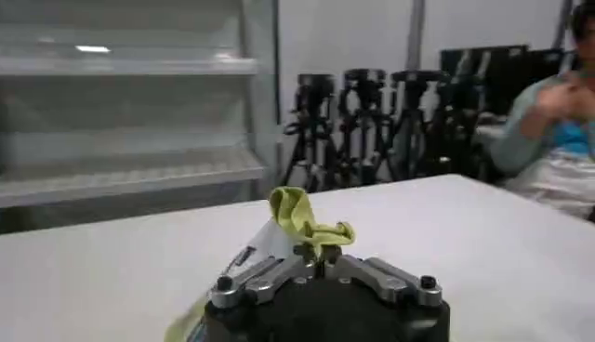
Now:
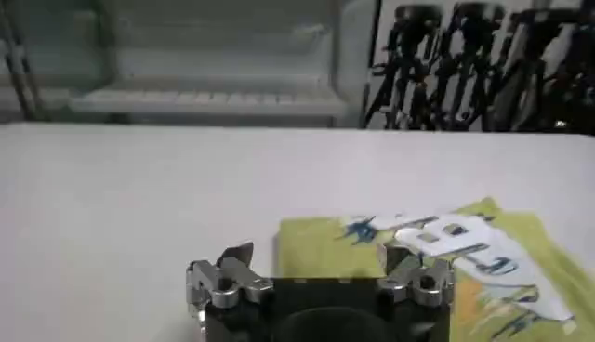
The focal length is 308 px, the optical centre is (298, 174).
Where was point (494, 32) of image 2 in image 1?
[380, 90]
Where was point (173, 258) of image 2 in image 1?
out of view
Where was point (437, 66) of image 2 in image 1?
[340, 121]
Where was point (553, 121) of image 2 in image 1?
[438, 157]
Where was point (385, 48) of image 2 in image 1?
[293, 111]
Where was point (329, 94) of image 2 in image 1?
[248, 157]
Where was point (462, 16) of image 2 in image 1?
[353, 79]
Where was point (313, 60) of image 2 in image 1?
[229, 127]
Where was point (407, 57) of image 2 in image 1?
[313, 117]
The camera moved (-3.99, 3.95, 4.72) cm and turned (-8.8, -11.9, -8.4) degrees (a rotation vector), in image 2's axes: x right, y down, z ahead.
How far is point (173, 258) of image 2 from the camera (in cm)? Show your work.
Match in image 1: out of view, so can't triangulate
Depth ≈ 26.7 cm
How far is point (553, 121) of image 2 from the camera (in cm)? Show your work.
Match in image 1: (438, 157)
Lens distortion: small
Without the rotation = (438, 157) rotated by (8.8, 11.9, 8.4) degrees = (533, 132)
Parallax in x = 533 − 553 = -20 px
Pixels from centre = 533 − 298 = 235 px
Depth = (focal length × move right − pixels from centre × move ahead) ÷ parallax = (308 × (-3.99) − 235 × 4.72) ÷ (-20) = (-1228.92 − 1109.2) ÷ (-20) = -2338.12 ÷ (-20) = 116.9 cm
